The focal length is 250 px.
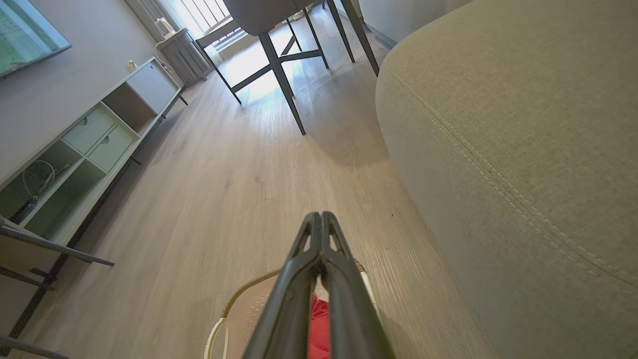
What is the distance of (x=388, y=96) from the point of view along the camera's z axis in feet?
1.375

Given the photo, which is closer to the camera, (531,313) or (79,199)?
(531,313)

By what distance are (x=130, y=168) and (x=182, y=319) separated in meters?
1.837

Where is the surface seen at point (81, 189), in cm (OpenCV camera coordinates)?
(-155.0, 7.4, 156.3)

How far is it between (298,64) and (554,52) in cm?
179.5

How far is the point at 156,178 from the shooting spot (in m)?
1.609

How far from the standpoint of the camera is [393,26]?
3.274ft

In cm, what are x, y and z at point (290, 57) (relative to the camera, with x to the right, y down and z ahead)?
(-17.3, -75.3, 153.7)

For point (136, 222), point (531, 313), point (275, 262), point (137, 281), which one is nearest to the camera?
point (531, 313)

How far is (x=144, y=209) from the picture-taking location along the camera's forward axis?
137.5 cm

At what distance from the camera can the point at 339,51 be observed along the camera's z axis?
160.8cm

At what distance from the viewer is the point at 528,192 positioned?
0.192 metres

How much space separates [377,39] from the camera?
1450 mm

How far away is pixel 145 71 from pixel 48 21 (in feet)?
2.542

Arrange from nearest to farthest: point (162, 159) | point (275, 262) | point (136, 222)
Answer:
point (275, 262)
point (136, 222)
point (162, 159)

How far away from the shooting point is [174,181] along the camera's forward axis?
4.724 ft

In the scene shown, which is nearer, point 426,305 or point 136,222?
point 426,305

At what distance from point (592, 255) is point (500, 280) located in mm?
86

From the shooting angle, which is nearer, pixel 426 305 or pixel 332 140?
pixel 426 305

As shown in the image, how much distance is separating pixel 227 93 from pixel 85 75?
1.228 metres

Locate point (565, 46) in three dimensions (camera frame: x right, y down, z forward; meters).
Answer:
(0.237, -0.126, 0.224)

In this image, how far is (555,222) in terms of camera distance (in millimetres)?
174

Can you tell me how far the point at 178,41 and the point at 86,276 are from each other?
293.1cm
